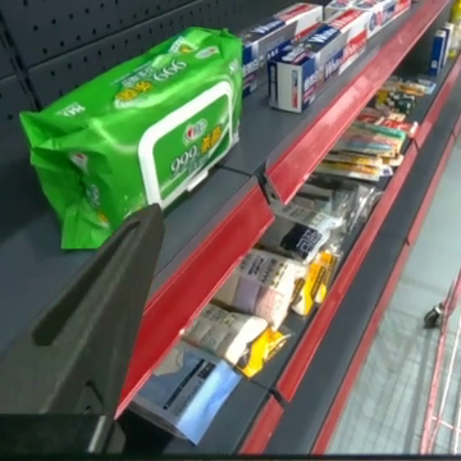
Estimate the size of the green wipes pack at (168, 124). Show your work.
Physical size ~ 18.8 cm
Edge pixels: (41, 189), (241, 88)
Size in pixels = sqrt((241 - 41)**2 + (189 - 88)**2) = 224 px
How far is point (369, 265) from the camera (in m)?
1.372
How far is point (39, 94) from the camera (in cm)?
53.3
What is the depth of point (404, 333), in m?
1.327
